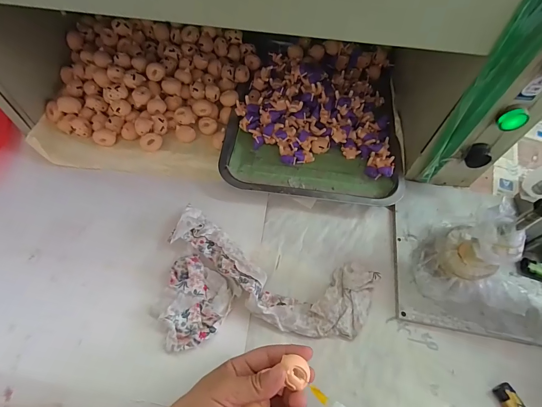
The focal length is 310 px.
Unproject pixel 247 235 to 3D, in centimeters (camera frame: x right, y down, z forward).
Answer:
(-3.1, 4.3, 40.7)

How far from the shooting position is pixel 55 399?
31.0 centimetres

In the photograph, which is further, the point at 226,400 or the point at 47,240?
the point at 47,240

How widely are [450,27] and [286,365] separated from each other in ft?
1.891

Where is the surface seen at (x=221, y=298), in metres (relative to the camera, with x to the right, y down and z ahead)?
(-0.057, 0.109, 0.353)

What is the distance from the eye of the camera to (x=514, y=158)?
50.2 centimetres

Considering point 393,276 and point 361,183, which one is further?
point 361,183

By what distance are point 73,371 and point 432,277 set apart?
0.421m

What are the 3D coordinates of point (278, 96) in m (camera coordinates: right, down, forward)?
(0.011, -0.167, 0.479)

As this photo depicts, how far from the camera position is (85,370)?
0.325 meters

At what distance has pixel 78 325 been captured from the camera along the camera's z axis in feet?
1.117

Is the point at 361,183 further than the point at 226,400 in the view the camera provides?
Yes

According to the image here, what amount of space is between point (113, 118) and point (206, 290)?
0.975 ft

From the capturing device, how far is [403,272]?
0.388 meters

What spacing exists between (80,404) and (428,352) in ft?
1.237

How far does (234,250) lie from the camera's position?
0.381m

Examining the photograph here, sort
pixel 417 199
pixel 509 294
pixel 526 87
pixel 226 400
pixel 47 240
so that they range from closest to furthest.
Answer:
pixel 226 400
pixel 526 87
pixel 509 294
pixel 47 240
pixel 417 199

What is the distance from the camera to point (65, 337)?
0.335 metres

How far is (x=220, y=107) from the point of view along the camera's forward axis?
49.5 centimetres

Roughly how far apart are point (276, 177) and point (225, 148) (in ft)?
0.278

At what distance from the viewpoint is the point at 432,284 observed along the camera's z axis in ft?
1.248

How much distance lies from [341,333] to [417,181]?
252 millimetres

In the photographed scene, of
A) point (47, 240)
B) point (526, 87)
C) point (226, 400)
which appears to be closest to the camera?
point (226, 400)
